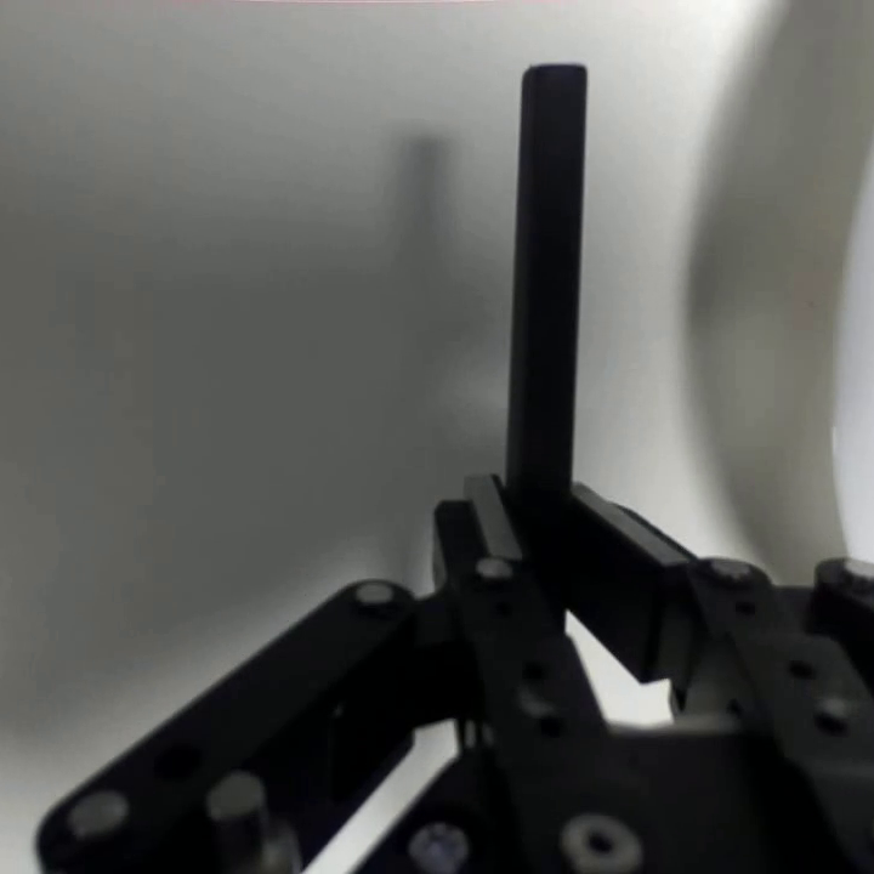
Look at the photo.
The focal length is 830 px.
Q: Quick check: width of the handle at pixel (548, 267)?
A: 0.011 m.
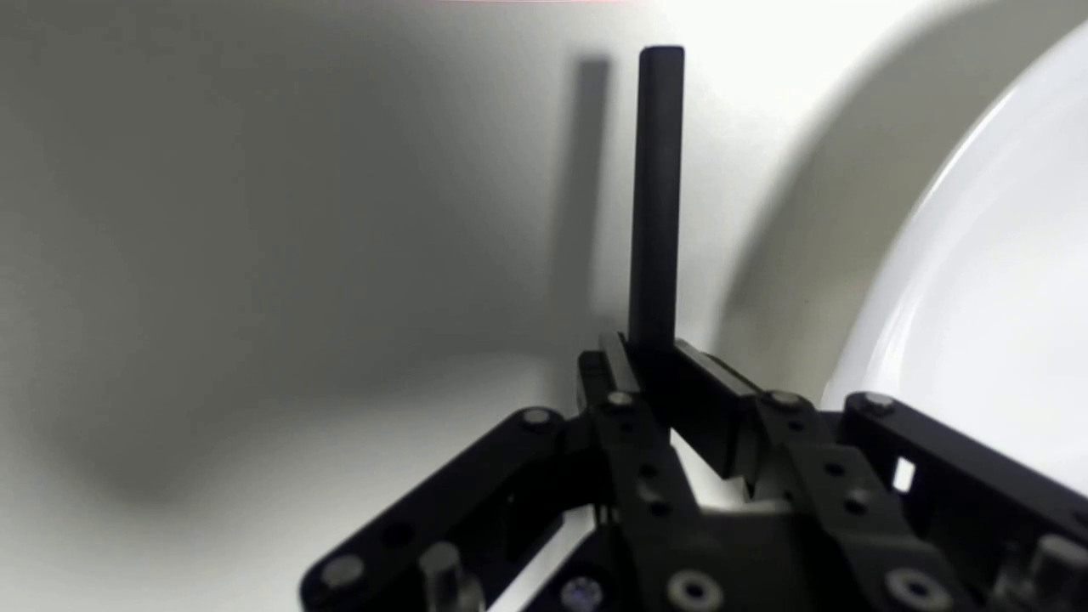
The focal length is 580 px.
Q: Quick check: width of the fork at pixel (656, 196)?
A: 0.011 m.
